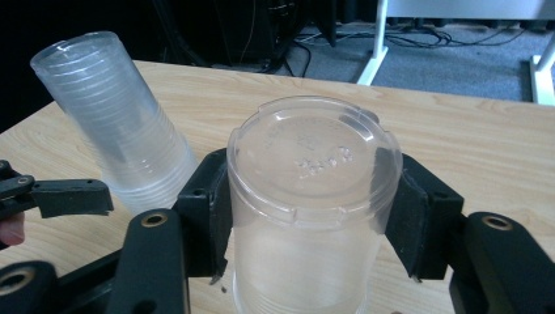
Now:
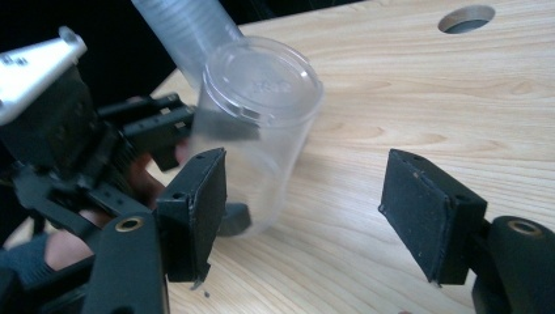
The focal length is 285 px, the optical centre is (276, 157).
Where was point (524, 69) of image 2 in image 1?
hidden
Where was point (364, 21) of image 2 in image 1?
[278, 96]
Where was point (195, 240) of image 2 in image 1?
on the gripper
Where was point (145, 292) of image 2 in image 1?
on the gripper
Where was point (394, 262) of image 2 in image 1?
out of view
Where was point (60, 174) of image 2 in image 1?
out of view
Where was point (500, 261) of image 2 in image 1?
on the gripper
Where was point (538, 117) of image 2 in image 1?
hidden
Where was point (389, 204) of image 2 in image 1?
on the gripper
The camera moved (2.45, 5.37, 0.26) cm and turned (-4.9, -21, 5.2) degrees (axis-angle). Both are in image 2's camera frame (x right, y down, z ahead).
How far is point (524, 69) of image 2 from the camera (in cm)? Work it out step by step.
Match in image 1: hidden, so can't triangulate
Depth ≈ 22.7 cm
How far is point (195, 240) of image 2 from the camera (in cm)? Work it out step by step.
Match in image 1: it moves with the camera, so can't triangulate
Depth ≈ 7.3 cm
